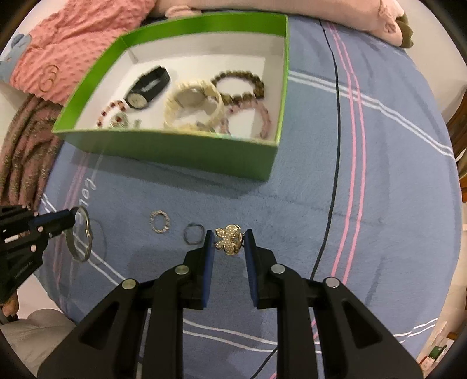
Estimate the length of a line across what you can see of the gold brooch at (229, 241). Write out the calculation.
Actual size ≈ 2.2 cm
Edge pixels: (229, 225), (229, 255)
Size in the image = 255 - 225 = 30 px
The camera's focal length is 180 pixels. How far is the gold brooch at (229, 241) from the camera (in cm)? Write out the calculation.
Distance = focal length * actual size / size in the image = 180 * 2.2 / 30 = 13.2 cm
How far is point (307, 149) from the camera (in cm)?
17.1
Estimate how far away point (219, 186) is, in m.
0.172
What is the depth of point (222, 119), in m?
0.181
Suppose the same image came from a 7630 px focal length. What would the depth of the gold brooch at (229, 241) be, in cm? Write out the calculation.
Distance = focal length * actual size / size in the image = 7630 * 2.2 / 30 = 559.5 cm
